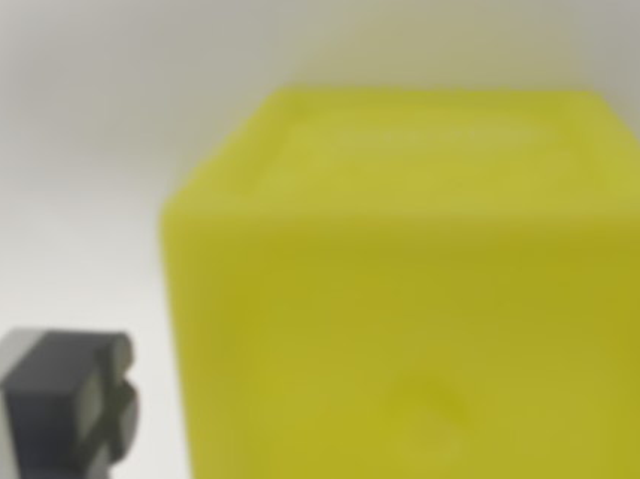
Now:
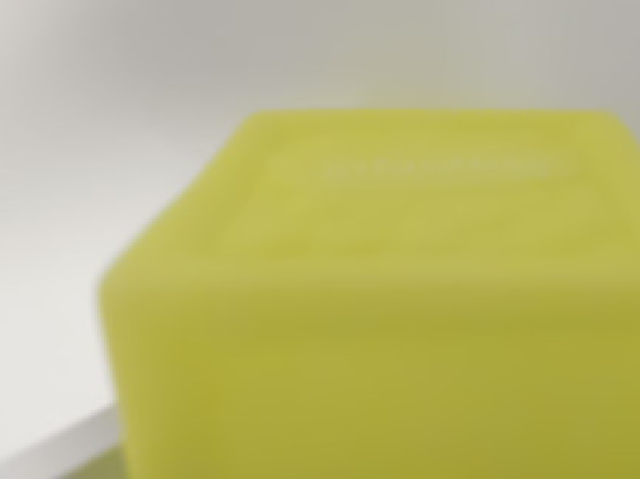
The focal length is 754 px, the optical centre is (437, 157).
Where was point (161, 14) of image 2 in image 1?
[123, 28]
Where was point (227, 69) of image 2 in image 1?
[199, 90]
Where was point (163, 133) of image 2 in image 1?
[127, 162]
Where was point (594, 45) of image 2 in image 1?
[613, 63]
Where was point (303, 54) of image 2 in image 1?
[284, 73]
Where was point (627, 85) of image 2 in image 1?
out of view
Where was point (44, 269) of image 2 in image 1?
out of view
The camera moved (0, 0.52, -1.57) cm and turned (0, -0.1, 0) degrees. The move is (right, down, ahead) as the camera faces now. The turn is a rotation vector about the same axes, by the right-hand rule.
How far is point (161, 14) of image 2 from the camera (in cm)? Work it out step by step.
Same point in image 1: (123, 28)
Lens distortion: small
Corrected for the turn = (123, 28) rotated by (0, 0.1, 0) degrees = (125, 28)
Shift in x = 125 - 161 = -36 px
Pixels from centre = 125 - 437 = -312 px
Depth = (focal length * move right - pixels from centre * move ahead) / shift = (754 * 0 - (-312) * (-1.57)) / (-36) = (0 - 489.84) / (-36) = -489.84 / (-36) = 13.6 cm
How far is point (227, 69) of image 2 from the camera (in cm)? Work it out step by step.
Same point in image 1: (199, 90)
Lens distortion: small
Corrected for the turn = (199, 90) rotated by (0, 0.1, 0) degrees = (200, 90)
Shift in x = 200 - 227 = -27 px
Pixels from centre = 200 - 437 = -237 px
Depth = (focal length * move right - pixels from centre * move ahead) / shift = (754 * 0 - (-237) * (-1.57)) / (-27) = (0 - 372.09) / (-27) = -372.09 / (-27) = 13.8 cm
